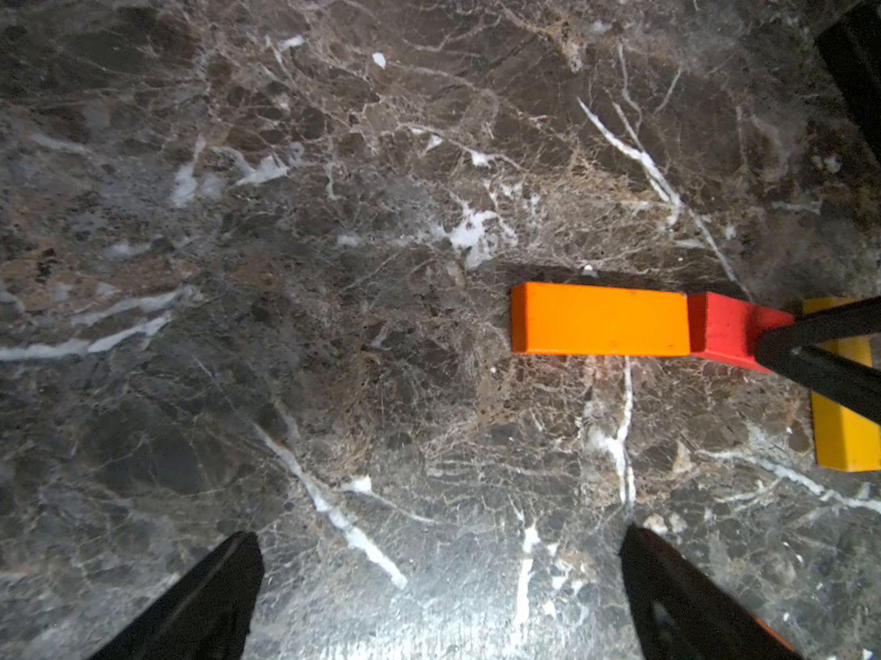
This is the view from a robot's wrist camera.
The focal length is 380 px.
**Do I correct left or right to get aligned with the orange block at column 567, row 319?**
right

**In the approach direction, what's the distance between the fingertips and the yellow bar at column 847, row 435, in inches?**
3.9 inches

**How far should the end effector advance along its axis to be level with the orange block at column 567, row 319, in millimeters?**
90 millimeters

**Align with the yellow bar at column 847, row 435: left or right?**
right

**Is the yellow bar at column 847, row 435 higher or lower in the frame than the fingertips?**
higher

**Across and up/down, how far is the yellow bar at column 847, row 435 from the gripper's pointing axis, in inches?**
right: 8.9 inches; down: 2.2 inches

